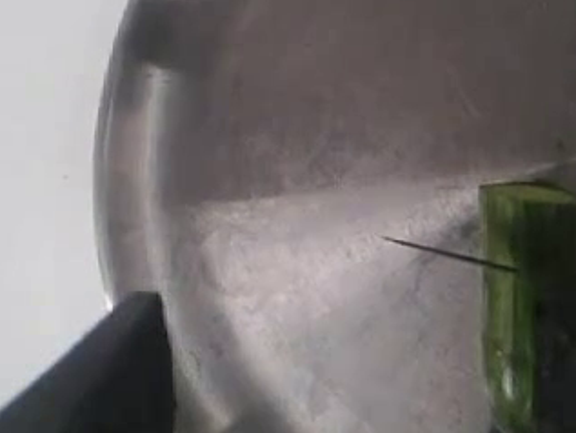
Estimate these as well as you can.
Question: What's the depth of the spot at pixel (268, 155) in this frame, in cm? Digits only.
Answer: 26

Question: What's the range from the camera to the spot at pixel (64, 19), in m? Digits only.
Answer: 0.28

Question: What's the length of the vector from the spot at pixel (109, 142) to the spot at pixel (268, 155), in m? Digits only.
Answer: 0.05

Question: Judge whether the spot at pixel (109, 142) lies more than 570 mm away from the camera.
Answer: nope

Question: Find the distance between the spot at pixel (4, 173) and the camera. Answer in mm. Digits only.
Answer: 280

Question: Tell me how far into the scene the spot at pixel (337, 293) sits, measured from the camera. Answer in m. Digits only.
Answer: 0.25

